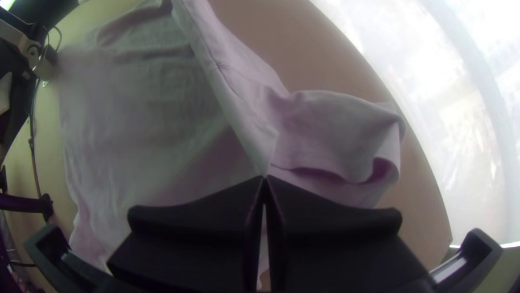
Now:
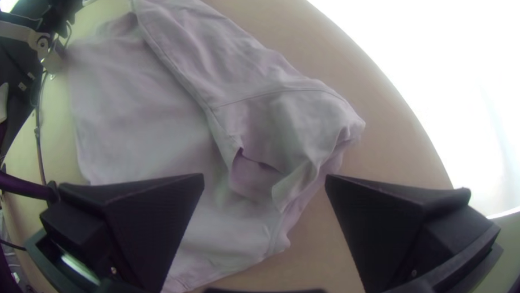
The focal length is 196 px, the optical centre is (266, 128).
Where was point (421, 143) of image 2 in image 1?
[423, 178]
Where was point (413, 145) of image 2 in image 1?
[413, 182]
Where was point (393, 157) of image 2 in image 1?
[389, 197]
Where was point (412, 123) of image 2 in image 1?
[416, 156]
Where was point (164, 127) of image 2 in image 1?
[143, 159]
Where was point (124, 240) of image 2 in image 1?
on the gripper
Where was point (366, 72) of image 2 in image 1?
[372, 97]
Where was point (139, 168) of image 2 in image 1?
[120, 197]
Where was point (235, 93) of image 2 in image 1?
[217, 126]
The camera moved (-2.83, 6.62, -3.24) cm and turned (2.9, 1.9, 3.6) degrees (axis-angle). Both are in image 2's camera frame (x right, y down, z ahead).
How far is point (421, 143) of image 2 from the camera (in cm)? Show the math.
Same point in image 1: (423, 178)
Lens distortion: too large to triangulate
Depth by eye: about 33.9 cm
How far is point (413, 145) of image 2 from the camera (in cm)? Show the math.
Same point in image 1: (413, 182)
Lens distortion: too large to triangulate
Depth by eye: about 33.1 cm
